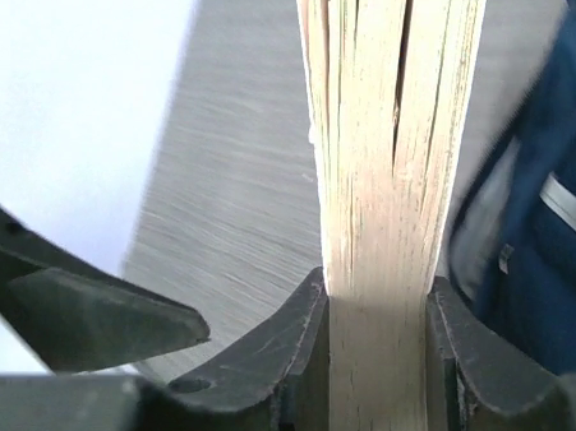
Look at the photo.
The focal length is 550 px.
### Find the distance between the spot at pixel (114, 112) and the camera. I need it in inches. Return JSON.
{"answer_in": 27.2}

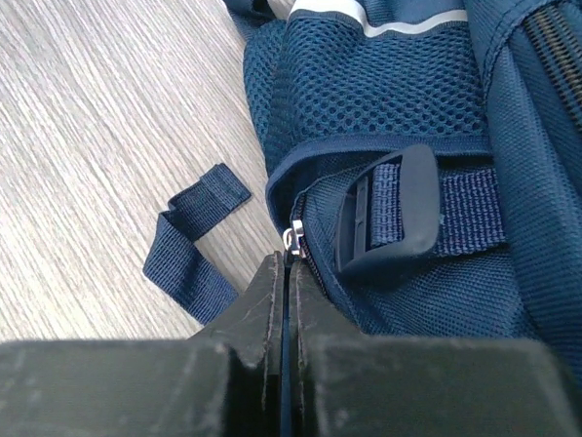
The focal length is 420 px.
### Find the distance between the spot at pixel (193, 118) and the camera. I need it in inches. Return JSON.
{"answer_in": 9.3}

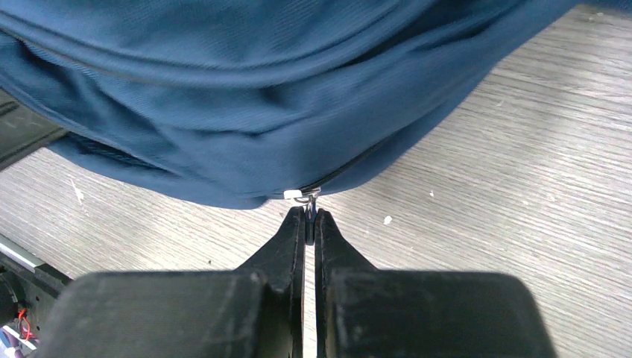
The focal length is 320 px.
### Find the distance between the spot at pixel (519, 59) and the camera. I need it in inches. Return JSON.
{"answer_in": 5.8}

